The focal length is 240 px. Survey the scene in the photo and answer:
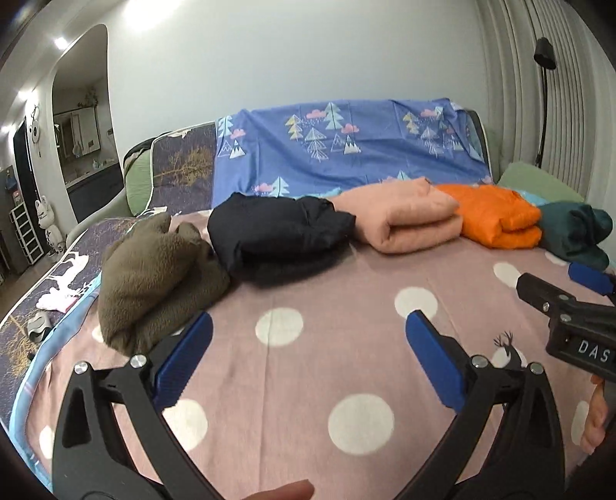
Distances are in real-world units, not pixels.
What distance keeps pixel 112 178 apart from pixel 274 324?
320.1cm

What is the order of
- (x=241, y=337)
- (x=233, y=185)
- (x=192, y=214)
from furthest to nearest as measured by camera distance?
(x=233, y=185) > (x=192, y=214) > (x=241, y=337)

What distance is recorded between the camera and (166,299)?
0.33 metres

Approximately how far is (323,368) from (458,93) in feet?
5.63

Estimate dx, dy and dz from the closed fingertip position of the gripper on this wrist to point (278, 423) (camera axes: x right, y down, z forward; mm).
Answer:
(-33, 160, 74)

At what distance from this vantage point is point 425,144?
41.13 inches

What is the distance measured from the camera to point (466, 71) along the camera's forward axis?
39.54 inches

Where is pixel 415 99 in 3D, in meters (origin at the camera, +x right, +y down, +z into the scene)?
(0.644, -0.885, 1.134)

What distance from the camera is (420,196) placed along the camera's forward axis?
1.463 ft

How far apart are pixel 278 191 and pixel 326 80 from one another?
28.64 inches

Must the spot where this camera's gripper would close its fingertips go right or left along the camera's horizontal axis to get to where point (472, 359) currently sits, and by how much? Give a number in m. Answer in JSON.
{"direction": "right", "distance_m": 0.061}

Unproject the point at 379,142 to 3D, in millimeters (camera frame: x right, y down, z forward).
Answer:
(350, -515, 1069)

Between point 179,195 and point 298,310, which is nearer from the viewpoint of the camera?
point 298,310

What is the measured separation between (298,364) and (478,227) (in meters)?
0.44

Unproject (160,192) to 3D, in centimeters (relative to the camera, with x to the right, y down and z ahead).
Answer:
(-87.6, -31.6, 118.4)

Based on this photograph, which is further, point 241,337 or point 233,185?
point 233,185

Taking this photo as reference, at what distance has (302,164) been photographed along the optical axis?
1.10 m

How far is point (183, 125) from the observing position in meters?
1.23

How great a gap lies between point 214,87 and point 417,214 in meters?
1.40

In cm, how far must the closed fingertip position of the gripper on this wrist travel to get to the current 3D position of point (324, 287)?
26.7

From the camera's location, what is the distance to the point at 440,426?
0.17 m

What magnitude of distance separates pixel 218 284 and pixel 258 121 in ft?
3.33

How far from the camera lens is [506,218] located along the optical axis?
1.228 feet

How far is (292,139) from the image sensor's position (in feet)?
3.62

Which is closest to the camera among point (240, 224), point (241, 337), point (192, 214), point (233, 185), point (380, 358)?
point (380, 358)

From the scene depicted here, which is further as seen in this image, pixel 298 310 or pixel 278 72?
pixel 278 72

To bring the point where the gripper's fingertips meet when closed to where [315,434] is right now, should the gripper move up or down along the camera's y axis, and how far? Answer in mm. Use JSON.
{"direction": "down", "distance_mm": 163}
